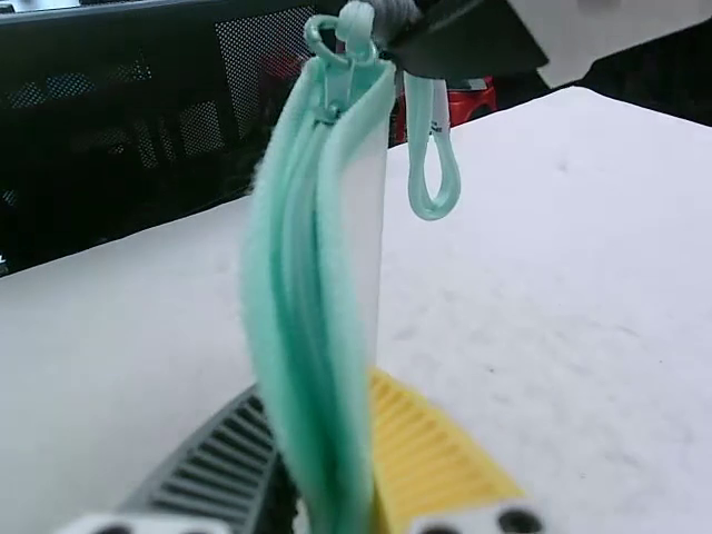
Q: Given pixel 65,505 and the slider at 335,68, return the one farther from the camera.
A: Pixel 65,505.
Q: How far does pixel 473,124 lie from the point of view of this shot?
A: 62.5 centimeters.
Q: What's the distance between the slider at 335,68 and pixel 231,268?
A: 27.9 centimeters.
Q: Where along the depth axis is pixel 245,108, counting from the camera?
A: 61.3 centimeters.
Q: need distance pixel 65,505 to pixel 473,124
A: 55.7 centimeters.
Q: I'd like the distance from the camera to pixel 231,268.
A: 43.3 centimeters.
Q: which one closer to camera, pixel 40,369 or pixel 286,307?
A: Pixel 286,307.
Q: Checking: how far is pixel 245,494 from my camera right now?
A: 10.9 centimeters.
